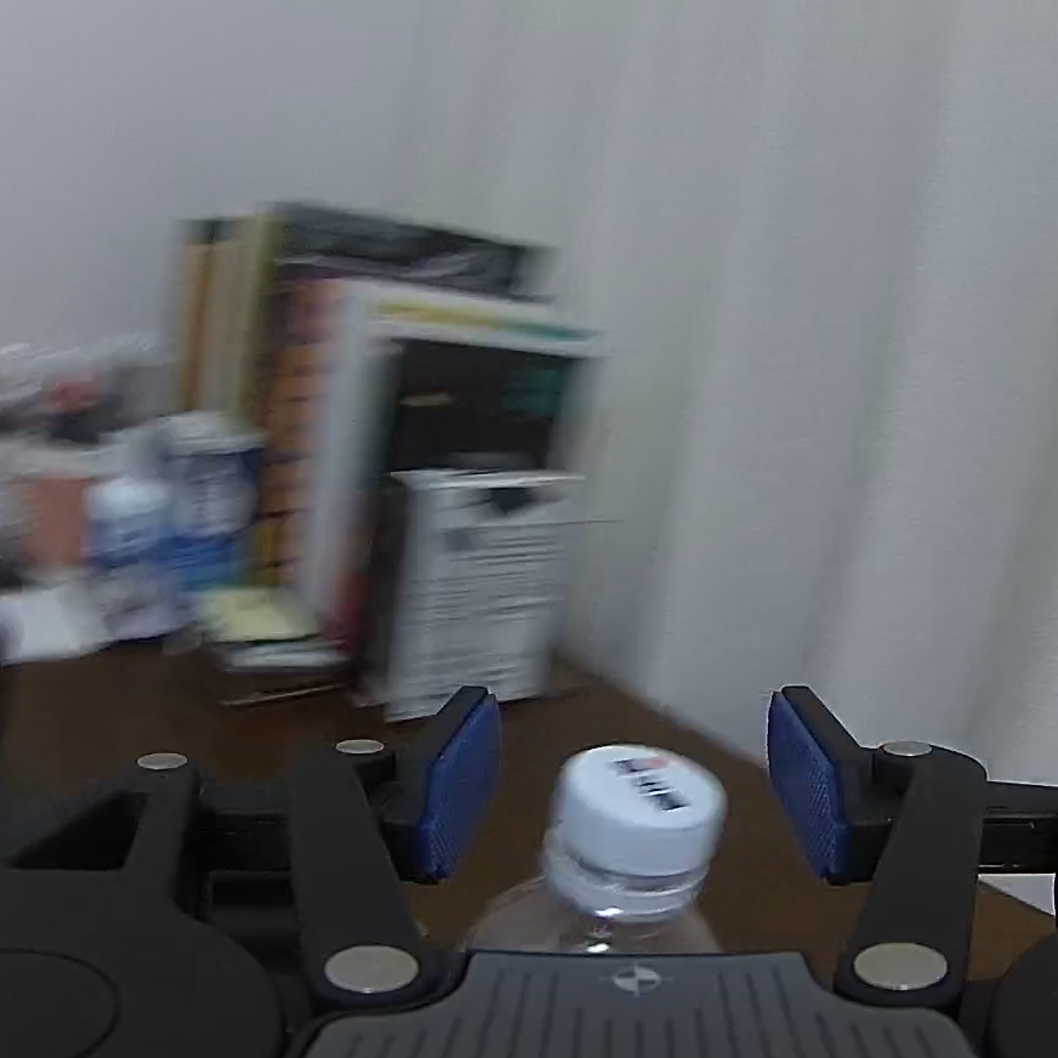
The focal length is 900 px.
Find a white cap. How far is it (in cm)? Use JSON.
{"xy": [632, 809], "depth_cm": 15.9}
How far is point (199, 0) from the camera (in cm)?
70.1
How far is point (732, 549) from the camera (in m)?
0.609
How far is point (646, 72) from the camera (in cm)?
65.5
